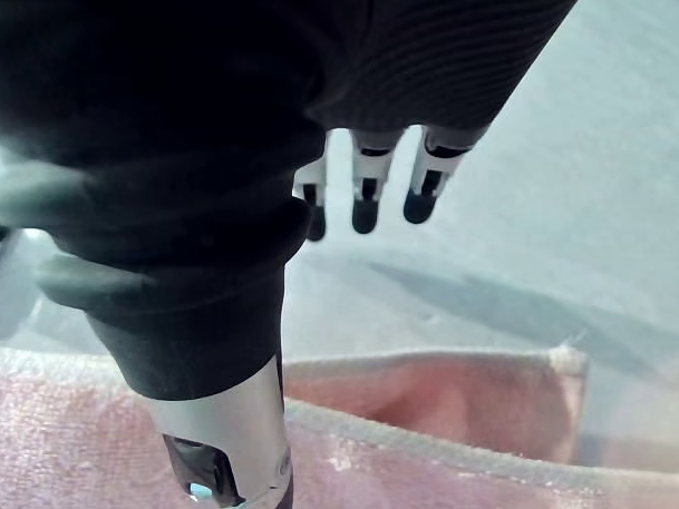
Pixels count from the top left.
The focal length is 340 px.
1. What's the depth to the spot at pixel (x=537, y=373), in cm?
20.4 centimeters
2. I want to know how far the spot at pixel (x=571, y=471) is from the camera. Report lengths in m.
0.166 meters
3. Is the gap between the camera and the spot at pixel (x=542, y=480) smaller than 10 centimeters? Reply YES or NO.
NO
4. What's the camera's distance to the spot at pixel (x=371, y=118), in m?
0.084 meters
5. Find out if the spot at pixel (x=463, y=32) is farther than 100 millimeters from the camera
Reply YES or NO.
NO
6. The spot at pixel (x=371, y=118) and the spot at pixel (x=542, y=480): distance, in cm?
18.8 centimeters
